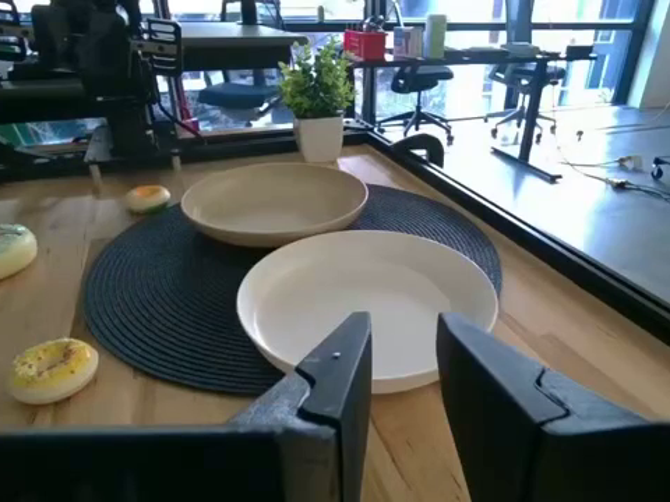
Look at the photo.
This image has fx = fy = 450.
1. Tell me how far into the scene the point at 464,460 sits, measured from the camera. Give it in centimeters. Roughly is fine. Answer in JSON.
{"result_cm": 8}
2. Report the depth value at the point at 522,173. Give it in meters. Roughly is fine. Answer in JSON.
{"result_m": 3.26}
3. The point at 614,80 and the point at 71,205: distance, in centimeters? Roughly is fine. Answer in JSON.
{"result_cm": 543}
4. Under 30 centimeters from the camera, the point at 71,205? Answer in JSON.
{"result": false}
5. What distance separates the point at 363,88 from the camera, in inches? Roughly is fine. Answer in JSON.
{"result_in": 131}
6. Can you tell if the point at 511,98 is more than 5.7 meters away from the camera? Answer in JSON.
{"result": false}
